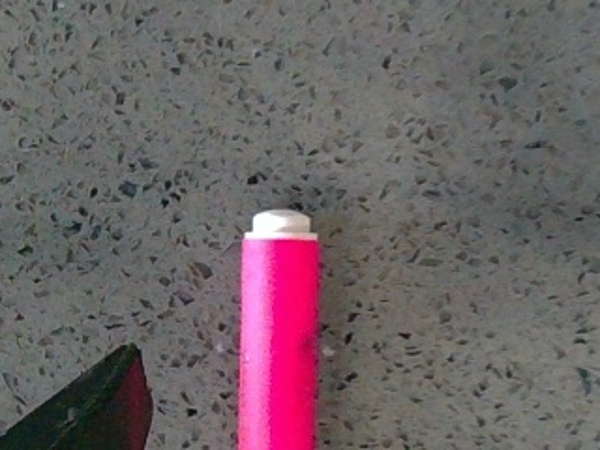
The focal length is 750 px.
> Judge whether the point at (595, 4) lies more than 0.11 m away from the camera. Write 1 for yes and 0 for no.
1
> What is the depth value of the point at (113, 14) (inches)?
6.4 in
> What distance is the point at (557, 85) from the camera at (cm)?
15.3 cm
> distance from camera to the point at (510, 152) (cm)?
15.3 cm
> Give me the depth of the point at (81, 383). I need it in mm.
94 mm
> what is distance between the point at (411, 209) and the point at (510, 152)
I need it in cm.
2.4 cm
